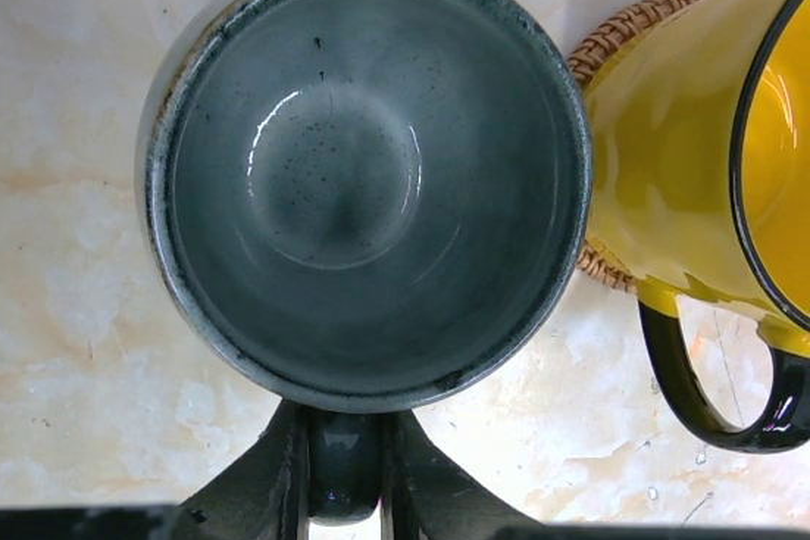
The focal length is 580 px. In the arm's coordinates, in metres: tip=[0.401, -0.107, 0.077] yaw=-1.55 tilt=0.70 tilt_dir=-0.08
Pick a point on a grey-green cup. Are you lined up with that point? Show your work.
Grey-green cup: pixel (363, 156)
Spot straight below the gripper: (350, 408)
Error right in the picture ~ 0.002 m
Error up in the picture ~ 0.060 m
Picture right, in the arm's axes = (cos(yaw), sin(yaw)) = (cos(-1.55), sin(-1.55)) = (0.021, -1.000)
Picture up, in the arm's axes = (-sin(yaw), cos(yaw)) = (1.000, 0.021)
Move = error right * picture right + error up * picture up = 0.002 * (0.021, -1.000) + 0.060 * (1.000, 0.021) = (0.060, -0.001) m
New position = tip + move = (0.401, -0.107) + (0.060, -0.001) = (0.461, -0.108) m
Distance to move = sqrt(0.060**2 + (-0.001)**2) = 0.060 m
Lined up (within 0.02 m)? 0.060 >= 0.02, so no
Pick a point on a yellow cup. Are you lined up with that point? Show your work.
Yellow cup: pixel (700, 105)
Spot straight below the gripper: (350, 408)
Error right in the picture ~ 0.071 m
Error up in the picture ~ 0.070 m
Picture right, in the arm's axes = (cos(yaw), sin(yaw)) = (cos(-1.55), sin(-1.55)) = (0.021, -1.000)
Picture up, in the arm's axes = (-sin(yaw), cos(yaw)) = (1.000, 0.021)
Move = error right * picture right + error up * picture up = 0.071 * (0.021, -1.000) + 0.070 * (1.000, 0.021) = (0.071, -0.070) m
New position = tip + move = (0.401, -0.107) + (0.071, -0.070) = (0.472, -0.177) m
Distance to move = sqrt(0.071**2 + (-0.070)**2) = 0.100 m
Lined up (within 0.02 m)? 0.100 >= 0.02, so no
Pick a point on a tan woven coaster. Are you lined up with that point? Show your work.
Tan woven coaster: pixel (644, 13)
Spot straight below the gripper: (350, 408)
Error right in the picture ~ 0.098 m
Error up in the picture ~ 0.113 m
Picture right, in the arm's axes = (cos(yaw), sin(yaw)) = (cos(-1.55), sin(-1.55)) = (0.021, -1.000)
Picture up, in the arm's axes = (-sin(yaw), cos(yaw)) = (1.000, 0.021)
Move = error right * picture right + error up * picture up = 0.098 * (0.021, -1.000) + 0.113 * (1.000, 0.021) = (0.115, -0.096) m
New position = tip + move = (0.401, -0.107) + (0.115, -0.096) = (0.516, -0.203) m
Distance to move = sqrt(0.115**2 + (-0.096)**2) = 0.150 m
Lined up (within 0.02 m)? 0.150 >= 0.02, so no
